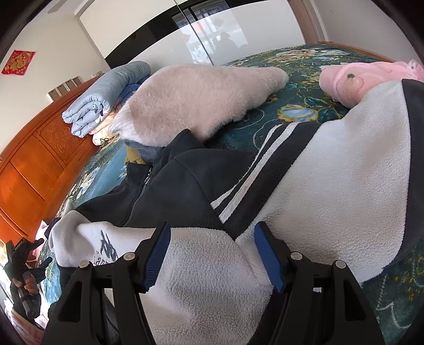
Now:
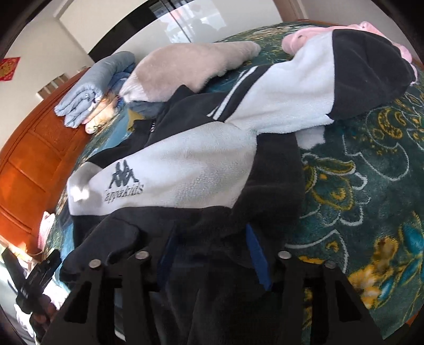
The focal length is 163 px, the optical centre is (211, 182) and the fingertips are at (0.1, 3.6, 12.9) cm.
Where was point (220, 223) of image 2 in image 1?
out of view
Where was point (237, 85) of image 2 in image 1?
[262, 163]
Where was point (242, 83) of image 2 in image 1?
[271, 160]
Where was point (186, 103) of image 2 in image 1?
[187, 162]
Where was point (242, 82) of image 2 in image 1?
[271, 159]
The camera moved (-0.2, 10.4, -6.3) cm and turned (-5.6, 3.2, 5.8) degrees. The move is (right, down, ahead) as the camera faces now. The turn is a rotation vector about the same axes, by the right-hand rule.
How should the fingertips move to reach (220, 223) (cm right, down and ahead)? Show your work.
Same point in image 1: out of view, so can't triangulate
Estimated depth ≈ 12.0 cm
Right of the camera = (x - centre x) × depth / focal length = (220 - 211) × 12.0 / 163 = 0.7 cm
Down from the camera = (y - centre y) × depth / focal length = (223 - 182) × 12.0 / 163 = 3.0 cm
From the fingertips = (right, down, depth) - fingertips = (0.7, 3.0, 12.0) - (0.1, 3.6, 12.9) = (0.6, -0.6, -0.9) cm
If I closed now, would that point be between the fingertips? yes
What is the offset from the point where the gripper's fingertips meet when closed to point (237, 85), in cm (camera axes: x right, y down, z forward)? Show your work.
Same point in image 1: (262, 163)
Lens distortion: too large to triangulate
Estimated depth ≈ 20.6 cm
Right of the camera ≈ 3.8 cm
Down from the camera ≈ -14.2 cm
From the fingertips = (right, down, depth) - fingertips = (3.8, -14.2, 20.6) - (0.1, 3.6, 12.9) = (3.7, -17.8, 7.7) cm
If I closed now, would that point be between the fingertips? no
